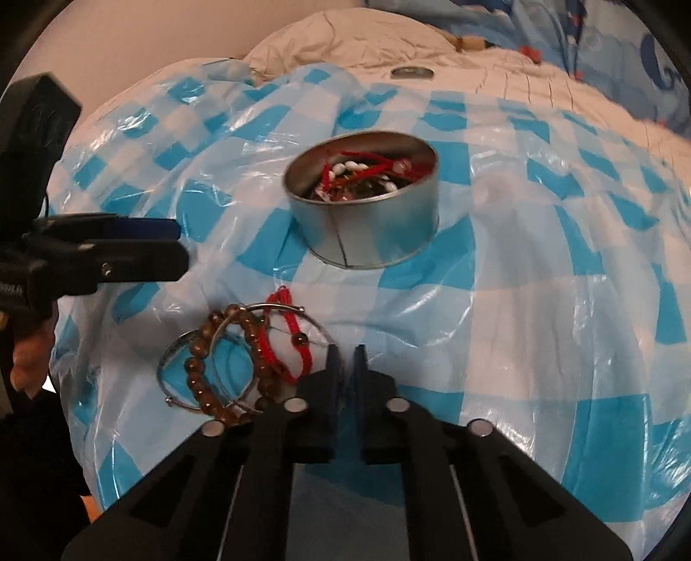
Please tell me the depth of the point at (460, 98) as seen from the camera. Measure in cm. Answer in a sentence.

Along the camera's viewing axis, the point at (460, 98) is 32.3 cm out.

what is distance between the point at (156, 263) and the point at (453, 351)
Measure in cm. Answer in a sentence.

distance from the point at (156, 263) to the point at (453, 351) is roughly 13.8 cm

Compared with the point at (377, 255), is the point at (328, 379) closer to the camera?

Yes

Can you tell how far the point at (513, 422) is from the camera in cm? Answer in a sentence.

From where the picture was taken, the point at (513, 422) is about 8.6 cm away.

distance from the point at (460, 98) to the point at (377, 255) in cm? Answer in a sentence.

In the real scene, the point at (460, 98) and the point at (377, 255) are separated by 38.2 cm, point to point.

